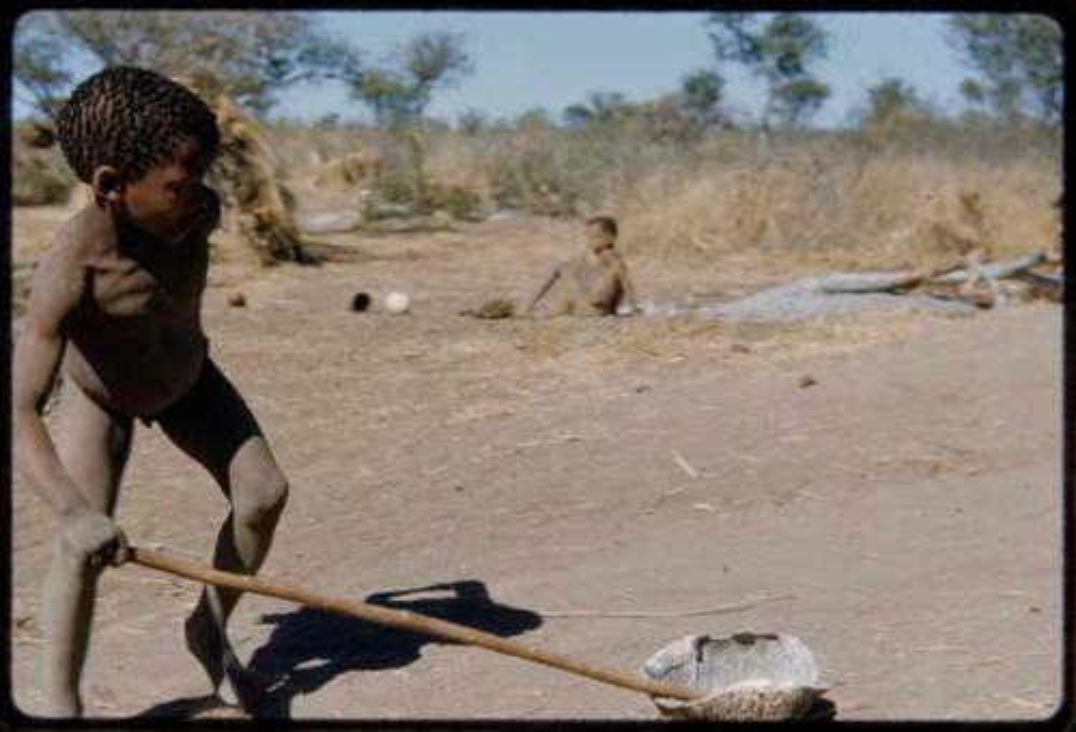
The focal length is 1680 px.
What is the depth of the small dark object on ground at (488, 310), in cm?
1118.0
